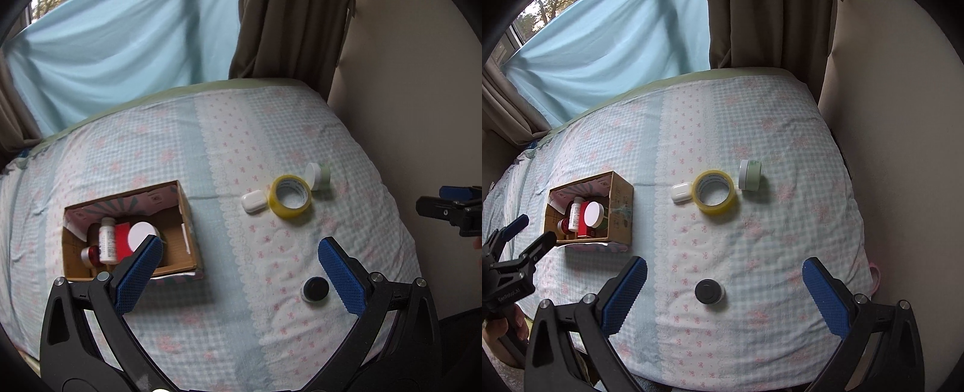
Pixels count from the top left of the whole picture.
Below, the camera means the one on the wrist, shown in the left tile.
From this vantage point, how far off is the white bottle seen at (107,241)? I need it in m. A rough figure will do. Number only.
0.31

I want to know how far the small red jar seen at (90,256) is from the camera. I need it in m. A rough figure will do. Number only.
0.29

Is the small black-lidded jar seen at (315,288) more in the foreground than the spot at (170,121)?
yes

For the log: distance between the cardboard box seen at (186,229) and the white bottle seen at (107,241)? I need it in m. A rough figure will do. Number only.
0.20

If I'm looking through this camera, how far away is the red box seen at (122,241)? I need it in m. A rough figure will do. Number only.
0.32

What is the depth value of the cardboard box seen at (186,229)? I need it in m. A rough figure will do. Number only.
0.30

